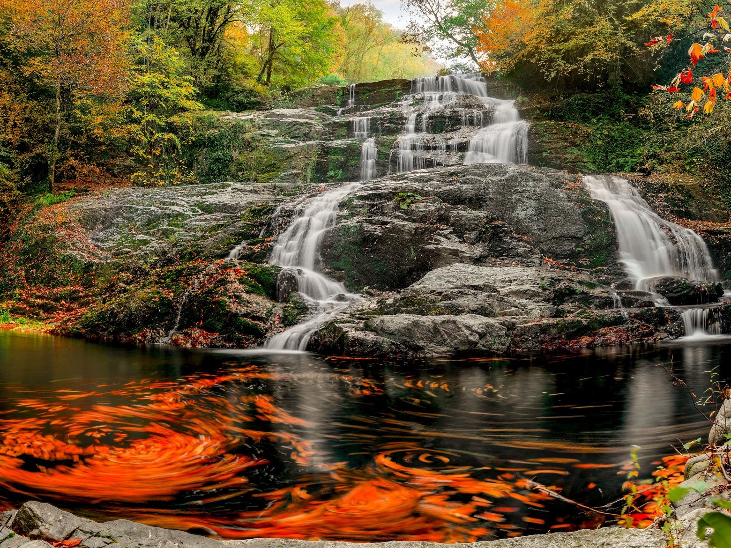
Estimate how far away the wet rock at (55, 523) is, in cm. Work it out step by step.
Edges: (11, 525), (89, 521)
Physical size ≈ 32.9 cm
Size in the image = √((89 - 11)² + (525 - 521)²) = 78 px
Focal length ≈ 510 px
Depth = focal length · physical size / size in the image = 510 · 32.9 / 78 = 215.1 cm
